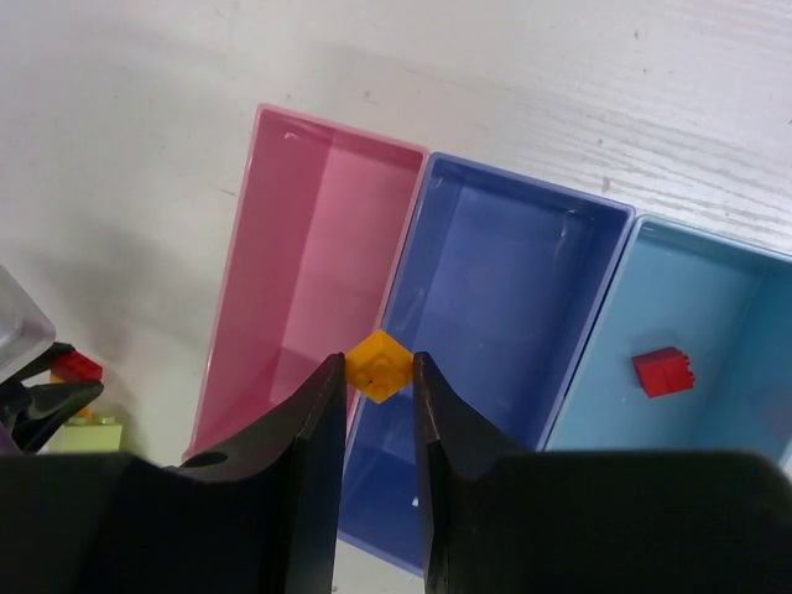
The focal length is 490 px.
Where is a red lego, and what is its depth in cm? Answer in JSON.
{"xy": [663, 371], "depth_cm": 21.7}
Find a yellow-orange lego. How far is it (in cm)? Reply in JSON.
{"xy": [378, 364], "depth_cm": 14.3}
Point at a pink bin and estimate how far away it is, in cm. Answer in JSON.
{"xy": [328, 188], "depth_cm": 26.4}
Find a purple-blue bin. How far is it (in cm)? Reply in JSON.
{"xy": [510, 259], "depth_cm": 24.3}
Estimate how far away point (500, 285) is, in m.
0.247
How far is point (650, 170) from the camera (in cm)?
22.3
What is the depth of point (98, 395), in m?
0.303
